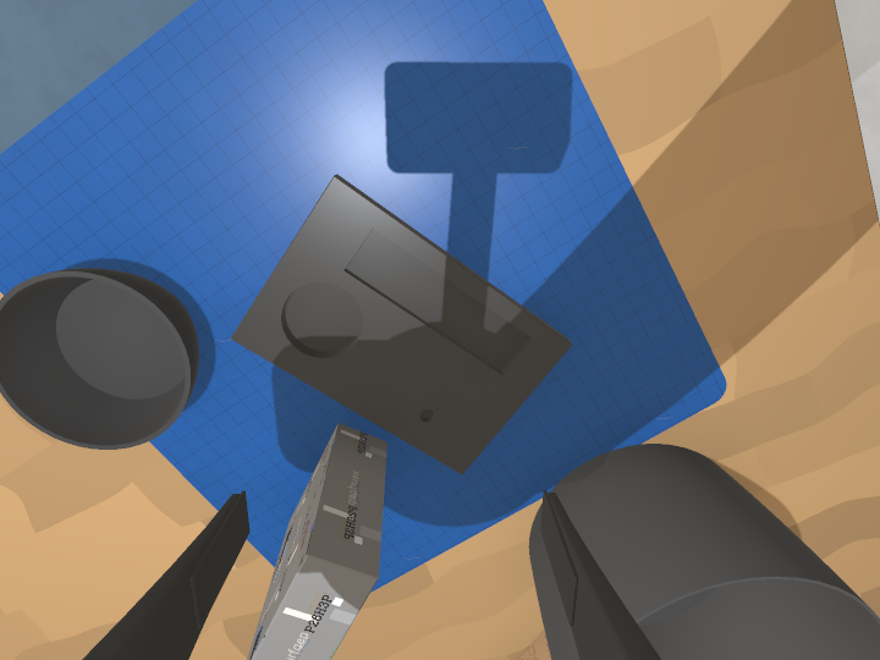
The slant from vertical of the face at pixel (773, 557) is 0°.
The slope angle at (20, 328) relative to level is 76°.
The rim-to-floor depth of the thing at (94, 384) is 3.5 centimetres.
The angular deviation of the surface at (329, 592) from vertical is 90°.
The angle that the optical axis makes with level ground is 70°.
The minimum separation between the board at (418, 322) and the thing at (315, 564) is 1.2 centimetres.
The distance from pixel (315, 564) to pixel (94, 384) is 17.6 centimetres.
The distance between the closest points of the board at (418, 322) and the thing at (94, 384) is 1.6 centimetres.
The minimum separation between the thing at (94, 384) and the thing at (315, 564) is 7.9 centimetres.
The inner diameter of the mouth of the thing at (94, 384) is 9.0 centimetres.
